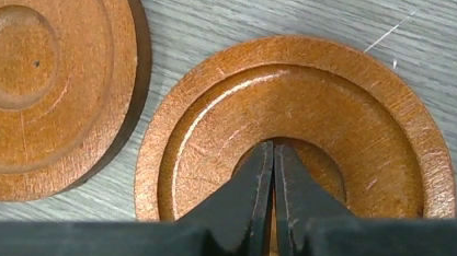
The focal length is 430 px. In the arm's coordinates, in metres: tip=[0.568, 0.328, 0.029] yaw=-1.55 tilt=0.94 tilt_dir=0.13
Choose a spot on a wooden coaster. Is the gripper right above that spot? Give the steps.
Wooden coaster: pixel (42, 46)
Spot straight below the gripper: (275, 150)
Error right in the picture: about -0.092 m
Error up in the picture: about 0.040 m
Picture right, in the arm's axes = (cos(yaw), sin(yaw)) = (cos(-1.55), sin(-1.55)) = (0.021, -1.000)
Picture up, in the arm's axes = (-sin(yaw), cos(yaw)) = (1.000, 0.021)
Move = error right * picture right + error up * picture up = -0.092 * (0.021, -1.000) + 0.040 * (1.000, 0.021) = (0.038, 0.093) m
New position = tip + move = (0.568, 0.328) + (0.038, 0.093) = (0.606, 0.421) m
Distance to move = sqrt(0.038^2 + 0.093^2) = 0.100 m
Lined up (within 0.02 m)? 0.100 >= 0.02, so no
